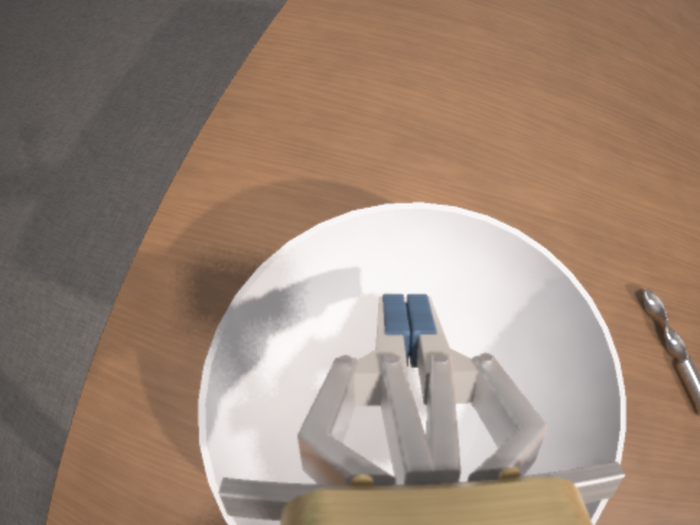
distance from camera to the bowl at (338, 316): 0.22 m
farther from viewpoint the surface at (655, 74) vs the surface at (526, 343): The surface at (655, 74)
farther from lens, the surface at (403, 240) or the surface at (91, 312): The surface at (91, 312)
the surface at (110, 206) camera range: 1.21 m
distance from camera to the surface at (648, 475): 0.20 m
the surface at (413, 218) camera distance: 0.20 m
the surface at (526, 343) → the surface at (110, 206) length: 1.33 m
